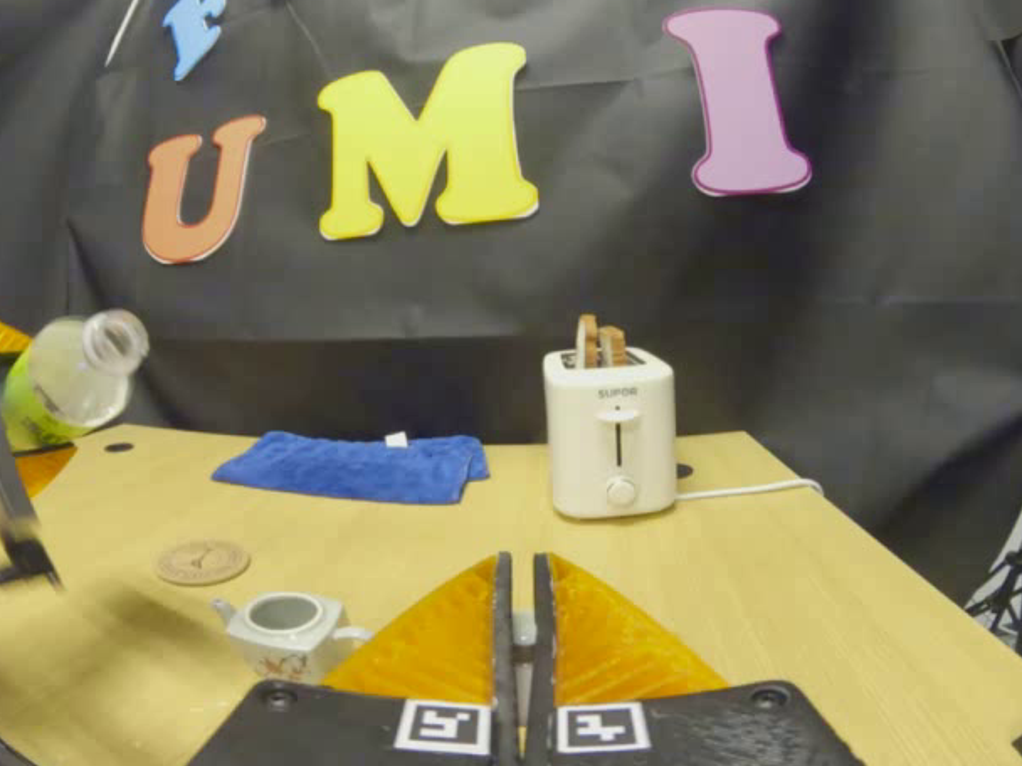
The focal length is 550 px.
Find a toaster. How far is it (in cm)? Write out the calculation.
Pixel: (612, 403)
Opposite edges: (548, 436), (674, 429)
Span in the image = √((674 − 548)² + (436 − 429)²) = 126 px
Actual span ≈ 11.9 cm
Distance from the camera = focal length × actual span / span in the image = 550 × 11.9 / 126 = 51.9 cm
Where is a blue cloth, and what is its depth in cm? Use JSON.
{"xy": [426, 471], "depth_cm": 67.3}
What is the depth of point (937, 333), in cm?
57.2
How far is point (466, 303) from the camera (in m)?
0.768
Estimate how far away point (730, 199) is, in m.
0.638
